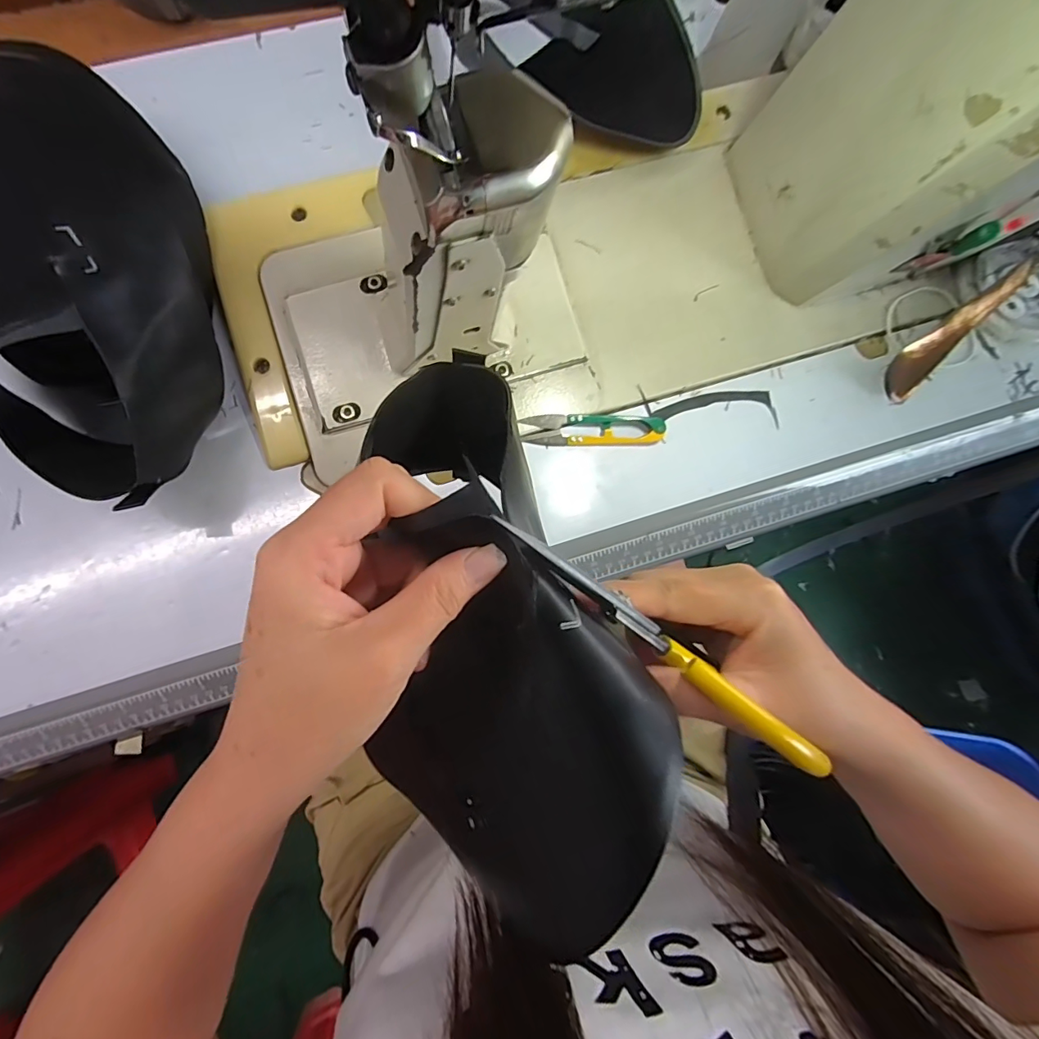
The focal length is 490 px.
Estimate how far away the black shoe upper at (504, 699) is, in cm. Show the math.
Endpoints: (373, 415), (631, 912)
Actual size ≈ 22.2 cm
Size in pixels = √((631 - 373)² + (912 - 415)²) = 560 px
Depth = focal length × actual size / size in pixels = 490 × 22.2 / 560 = 19.4 cm
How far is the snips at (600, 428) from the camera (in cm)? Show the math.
Endpoints: (519, 430), (666, 430)
Actual size ≈ 10.7 cm
Size in pixels = 666 - 519 = 147 px
Depth = focal length × actual size / size in pixels = 490 × 10.7 / 147 = 35.7 cm
